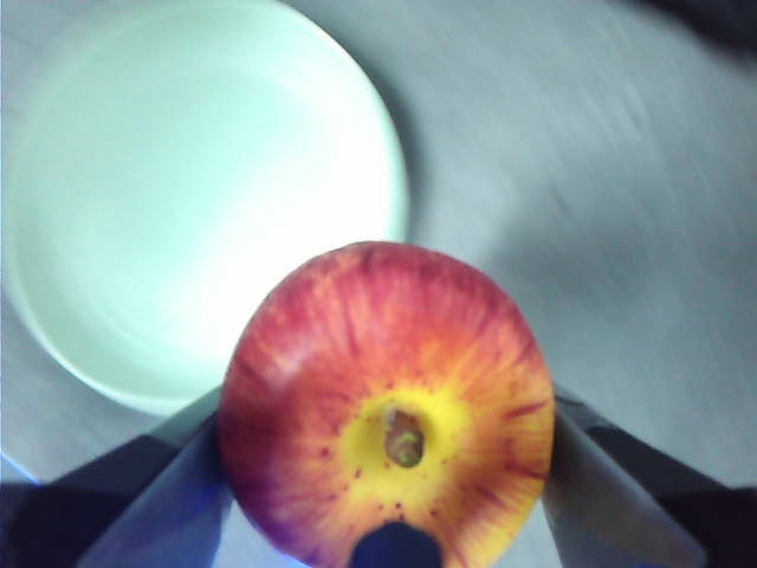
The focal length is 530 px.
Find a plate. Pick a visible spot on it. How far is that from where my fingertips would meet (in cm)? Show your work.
Where the fingertips would meet: at (387, 385), depth ~ 13.4 cm
Plate: at (206, 144), depth ~ 28.8 cm
Forward = object depth - fingertip depth = 28.8 - 13.4 = 15.4 cm
Right of the fingertips ~ -9.7 cm
Down from the fingertips ~ -10.0 cm
Total distance = sqrt(forward**2 + right**2 + down**2) = sqrt(15.4**2 + (-9.7)**2 + (-10.0)**2) = 20.8 cm
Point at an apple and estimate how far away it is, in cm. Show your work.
Pixel: (387, 397)
Edges: (220, 404), (554, 404)
Size in the image = 554 - 220 = 334 px
Physical size ~ 6.7 cm
Distance = focal length * physical size / size in the image = 530 * 6.7 / 334 = 10.6 cm
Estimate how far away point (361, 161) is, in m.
0.269
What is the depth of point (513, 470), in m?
0.105
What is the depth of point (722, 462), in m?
0.239
